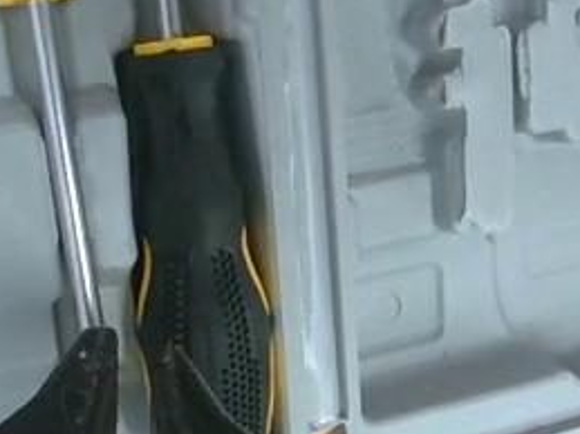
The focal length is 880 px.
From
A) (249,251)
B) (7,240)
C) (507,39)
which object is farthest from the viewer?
(507,39)

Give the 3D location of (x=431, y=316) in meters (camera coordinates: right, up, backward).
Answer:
(0.031, -0.023, -0.206)

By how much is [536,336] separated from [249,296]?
90 millimetres

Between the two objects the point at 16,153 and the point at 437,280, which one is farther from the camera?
the point at 437,280

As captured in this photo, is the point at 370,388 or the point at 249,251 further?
the point at 370,388

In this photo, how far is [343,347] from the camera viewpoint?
0.576 ft

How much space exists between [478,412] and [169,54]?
0.104m

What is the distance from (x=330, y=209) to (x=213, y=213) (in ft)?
0.083

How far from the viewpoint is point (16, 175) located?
0.479ft

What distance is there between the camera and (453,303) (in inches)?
8.19

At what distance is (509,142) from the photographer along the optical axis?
192 mm

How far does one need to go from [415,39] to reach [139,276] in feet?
0.248

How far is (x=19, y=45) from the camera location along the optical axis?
0.482 feet

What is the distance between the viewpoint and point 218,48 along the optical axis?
15.4cm

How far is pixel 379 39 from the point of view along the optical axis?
18.7 centimetres

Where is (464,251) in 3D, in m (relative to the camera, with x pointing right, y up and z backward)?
(0.038, -0.008, -0.207)

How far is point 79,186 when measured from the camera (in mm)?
151

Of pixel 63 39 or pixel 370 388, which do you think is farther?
pixel 370 388

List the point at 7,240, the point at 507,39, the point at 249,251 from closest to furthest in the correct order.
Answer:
the point at 7,240
the point at 249,251
the point at 507,39

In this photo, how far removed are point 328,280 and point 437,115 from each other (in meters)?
0.044

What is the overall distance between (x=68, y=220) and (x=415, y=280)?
0.085 metres

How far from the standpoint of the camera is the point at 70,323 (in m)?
0.154

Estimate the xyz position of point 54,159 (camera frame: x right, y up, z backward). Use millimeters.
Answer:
(-41, 10, -148)
